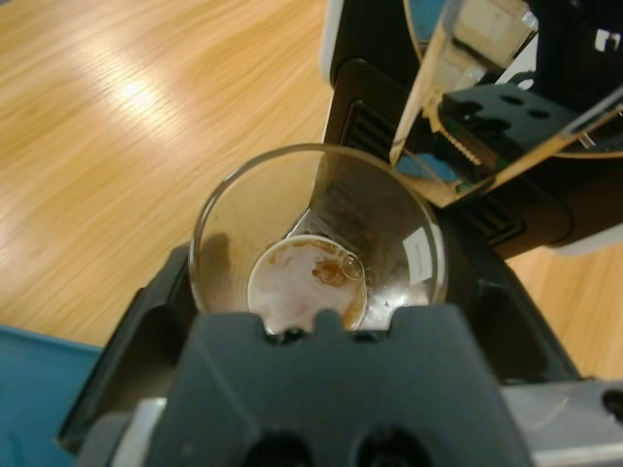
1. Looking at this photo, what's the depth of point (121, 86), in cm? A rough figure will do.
approx. 21cm
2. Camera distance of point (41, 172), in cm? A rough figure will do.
approx. 18cm
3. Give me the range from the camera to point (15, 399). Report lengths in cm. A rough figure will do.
approx. 14cm
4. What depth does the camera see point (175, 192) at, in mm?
approx. 193mm
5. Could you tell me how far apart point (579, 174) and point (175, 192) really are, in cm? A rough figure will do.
approx. 20cm
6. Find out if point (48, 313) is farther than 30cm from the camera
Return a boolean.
false
